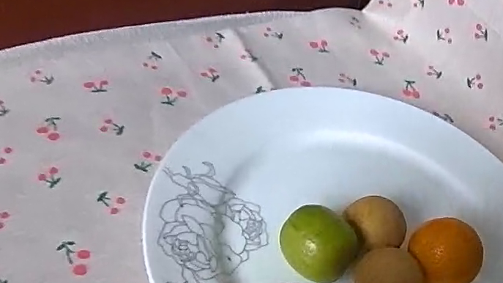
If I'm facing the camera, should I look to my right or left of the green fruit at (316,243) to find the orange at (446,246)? left
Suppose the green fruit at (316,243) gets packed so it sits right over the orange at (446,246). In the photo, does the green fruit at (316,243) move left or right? right
